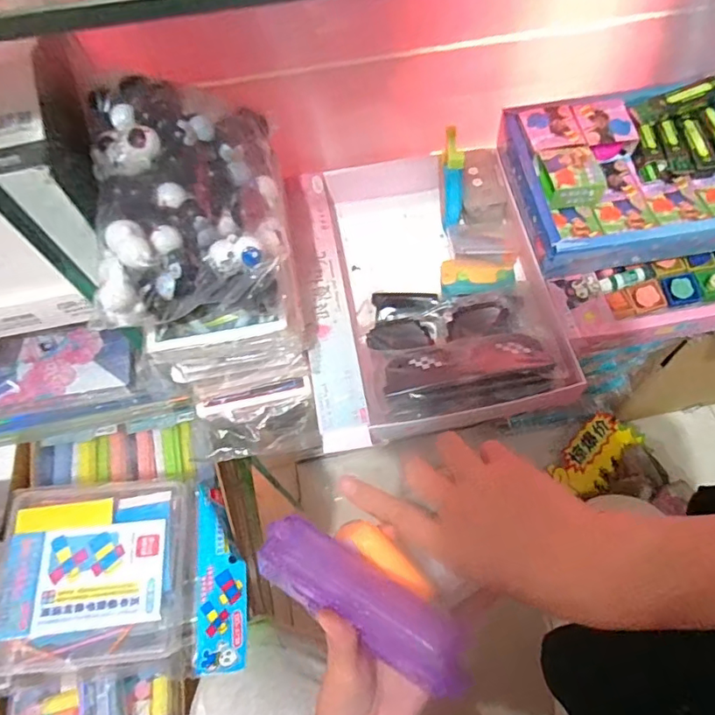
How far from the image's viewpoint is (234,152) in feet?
1.283

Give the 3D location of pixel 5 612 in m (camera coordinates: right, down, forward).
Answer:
(-0.272, 0.200, 0.431)

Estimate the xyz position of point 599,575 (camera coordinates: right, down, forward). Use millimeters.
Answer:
(115, 103, 235)

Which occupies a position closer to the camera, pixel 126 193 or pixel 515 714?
pixel 126 193

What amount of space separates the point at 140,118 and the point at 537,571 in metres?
0.368

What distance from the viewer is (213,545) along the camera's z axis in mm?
465

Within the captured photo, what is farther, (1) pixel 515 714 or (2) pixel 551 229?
(1) pixel 515 714

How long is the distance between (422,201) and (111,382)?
34.9 cm

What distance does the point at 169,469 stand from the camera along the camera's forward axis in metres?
0.520

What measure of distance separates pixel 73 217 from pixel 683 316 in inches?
19.01

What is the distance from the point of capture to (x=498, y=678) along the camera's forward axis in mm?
758

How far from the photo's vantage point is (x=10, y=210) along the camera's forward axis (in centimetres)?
29.0

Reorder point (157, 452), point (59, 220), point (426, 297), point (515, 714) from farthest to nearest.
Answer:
point (515, 714) > point (157, 452) > point (426, 297) > point (59, 220)

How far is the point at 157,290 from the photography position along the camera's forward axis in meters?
0.352

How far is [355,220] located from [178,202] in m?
0.239

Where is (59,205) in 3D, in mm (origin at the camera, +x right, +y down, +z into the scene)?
(-175, -89, 341)

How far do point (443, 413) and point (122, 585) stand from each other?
296 mm

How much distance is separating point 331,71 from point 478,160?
0.527 ft

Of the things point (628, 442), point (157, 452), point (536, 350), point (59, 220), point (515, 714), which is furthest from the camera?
point (628, 442)

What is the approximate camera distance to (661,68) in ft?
1.674

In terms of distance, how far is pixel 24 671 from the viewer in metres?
0.435

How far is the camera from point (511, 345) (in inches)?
17.15

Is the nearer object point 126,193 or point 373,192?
point 126,193
